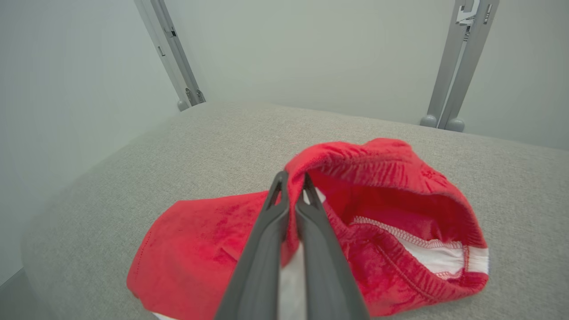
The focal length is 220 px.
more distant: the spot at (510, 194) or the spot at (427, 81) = spot at (427, 81)
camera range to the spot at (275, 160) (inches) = 13
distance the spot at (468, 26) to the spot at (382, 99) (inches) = 10
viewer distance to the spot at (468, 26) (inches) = 18
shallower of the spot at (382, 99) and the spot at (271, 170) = spot at (271, 170)
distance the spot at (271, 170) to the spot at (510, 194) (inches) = 11
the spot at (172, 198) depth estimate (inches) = 12
